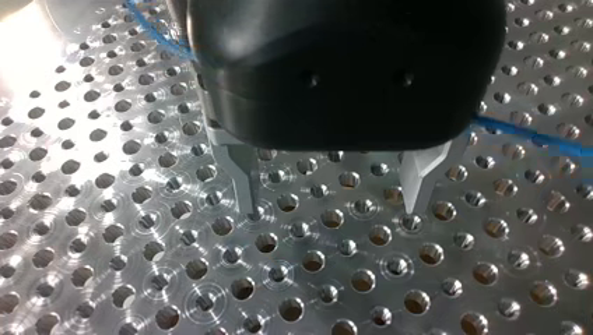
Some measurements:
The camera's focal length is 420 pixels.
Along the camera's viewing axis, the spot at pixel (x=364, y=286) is 15.9 centimetres out.
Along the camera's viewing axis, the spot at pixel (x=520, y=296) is 15.3 centimetres out.
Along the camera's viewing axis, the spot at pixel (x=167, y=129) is 20.5 centimetres out.
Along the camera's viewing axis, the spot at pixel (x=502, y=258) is 16.1 centimetres out.
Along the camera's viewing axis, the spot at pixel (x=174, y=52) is 23.5 centimetres out.
